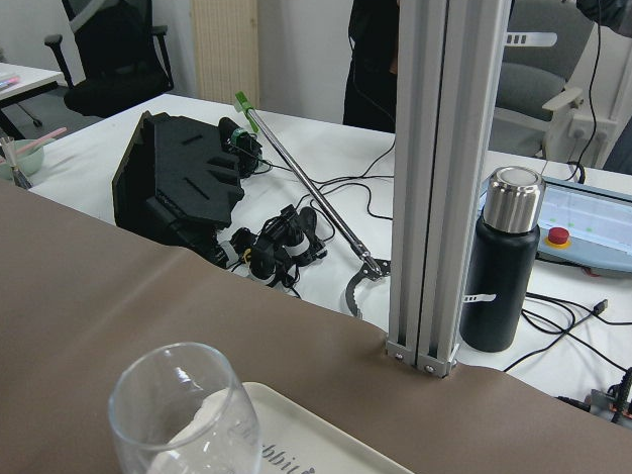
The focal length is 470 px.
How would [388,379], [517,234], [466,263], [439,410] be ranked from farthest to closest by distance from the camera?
[517,234] → [388,379] → [439,410] → [466,263]

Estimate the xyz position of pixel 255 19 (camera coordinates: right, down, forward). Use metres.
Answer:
(-0.308, -1.114, 2.387)

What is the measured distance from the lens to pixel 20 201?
805 millimetres

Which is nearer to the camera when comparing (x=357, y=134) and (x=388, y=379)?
(x=388, y=379)

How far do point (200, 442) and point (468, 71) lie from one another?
26.1cm

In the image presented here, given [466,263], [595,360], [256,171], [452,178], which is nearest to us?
[452,178]

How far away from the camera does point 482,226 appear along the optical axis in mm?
531

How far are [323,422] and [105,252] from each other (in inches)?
16.58

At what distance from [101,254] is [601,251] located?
74.1 centimetres

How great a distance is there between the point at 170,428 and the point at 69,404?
0.272 metres

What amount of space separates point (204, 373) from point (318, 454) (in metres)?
0.198

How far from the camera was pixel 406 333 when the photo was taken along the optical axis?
459 mm

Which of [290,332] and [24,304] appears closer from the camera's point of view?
[290,332]

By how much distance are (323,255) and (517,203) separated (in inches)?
14.12

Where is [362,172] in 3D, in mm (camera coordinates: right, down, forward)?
(104, -143, 1031)

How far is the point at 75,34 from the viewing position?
2.662 metres

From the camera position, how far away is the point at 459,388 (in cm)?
44.6

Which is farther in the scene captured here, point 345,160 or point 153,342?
point 345,160

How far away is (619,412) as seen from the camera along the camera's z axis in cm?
44.6

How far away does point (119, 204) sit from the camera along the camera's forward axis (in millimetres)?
742

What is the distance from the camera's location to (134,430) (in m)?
0.241

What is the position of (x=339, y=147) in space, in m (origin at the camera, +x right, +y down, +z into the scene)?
(0.058, -0.220, 1.139)

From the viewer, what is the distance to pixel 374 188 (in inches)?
38.27
